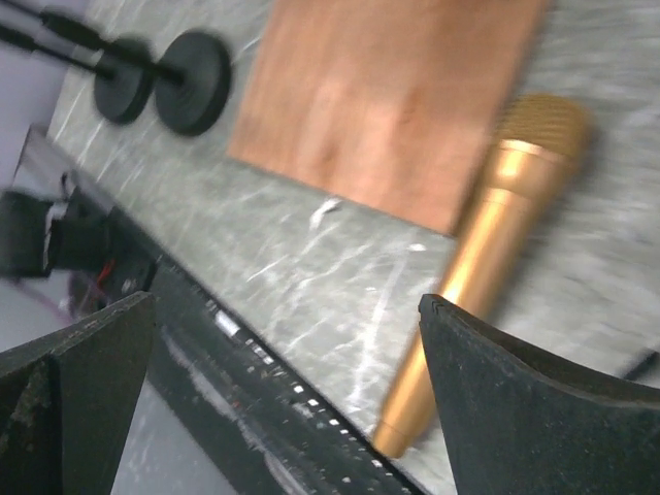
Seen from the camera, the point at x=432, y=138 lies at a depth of 30.1 cm.
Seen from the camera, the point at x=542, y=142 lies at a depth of 23.6 cm.
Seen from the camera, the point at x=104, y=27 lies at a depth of 56.8 cm.
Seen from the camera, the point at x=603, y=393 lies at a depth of 7.0 cm.
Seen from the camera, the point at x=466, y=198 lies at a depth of 28.7 cm.
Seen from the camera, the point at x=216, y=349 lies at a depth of 41.1 cm.
